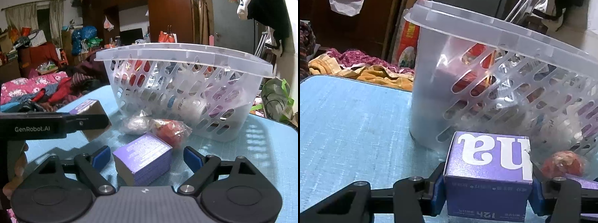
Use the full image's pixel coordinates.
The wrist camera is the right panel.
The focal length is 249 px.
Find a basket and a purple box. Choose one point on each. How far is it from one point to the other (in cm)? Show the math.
Basket: at (520, 75), depth: about 21.1 cm
Purple box: at (490, 168), depth: about 12.5 cm
Offset across the image: about 6.6 cm
Depth offset = 21.1 - 12.5 = 8.6 cm
Total distance = sqrt(offset across the image^2 + depth offset^2) = sqrt(6.6^2 + 8.6^2) = 10.8 cm
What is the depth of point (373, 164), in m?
0.188
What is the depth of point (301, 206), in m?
0.120
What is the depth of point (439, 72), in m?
0.202
